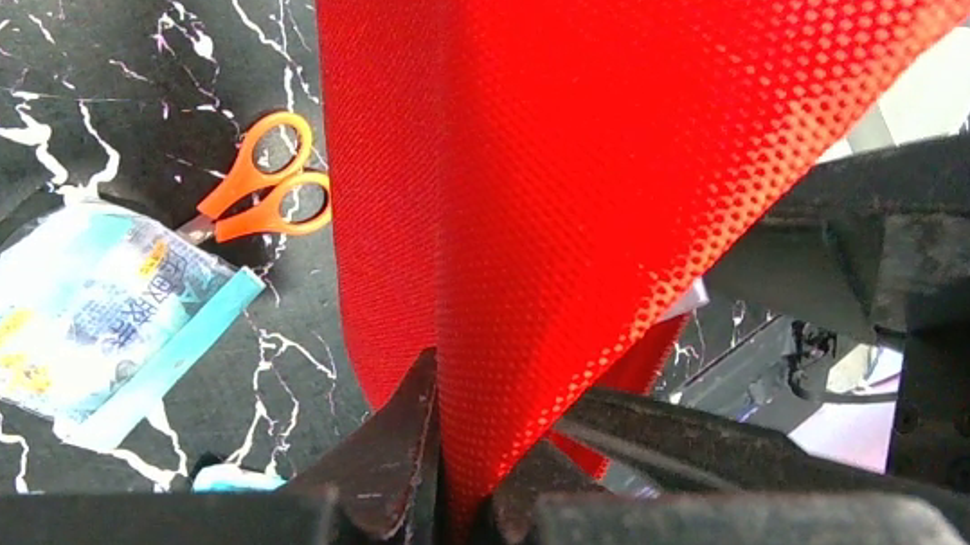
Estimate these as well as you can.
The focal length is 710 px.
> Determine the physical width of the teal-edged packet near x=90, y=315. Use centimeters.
7.1
